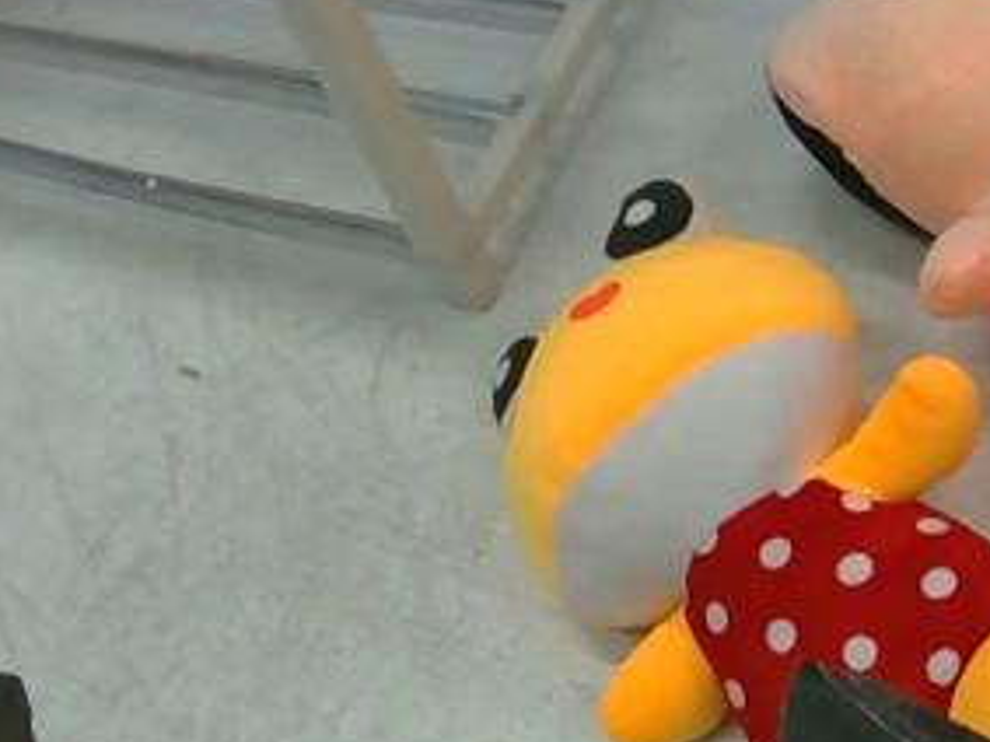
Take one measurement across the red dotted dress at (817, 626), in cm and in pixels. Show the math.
Actual size ≈ 7.0 cm
Edge pixels: (726, 690), (965, 525)
Size in the image = sqrt((965 - 726)^2 + (690 - 525)^2) = 290 px
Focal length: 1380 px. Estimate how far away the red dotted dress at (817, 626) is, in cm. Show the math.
Depth = focal length * actual size / size in the image = 1380 * 7.0 / 290 = 33.3 cm
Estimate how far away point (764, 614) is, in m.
0.336
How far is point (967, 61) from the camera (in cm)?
36.2
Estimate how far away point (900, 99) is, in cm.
37.5
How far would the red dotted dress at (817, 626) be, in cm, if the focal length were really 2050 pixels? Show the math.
Depth = focal length * actual size / size in the image = 2050 * 7.0 / 290 = 49.5 cm
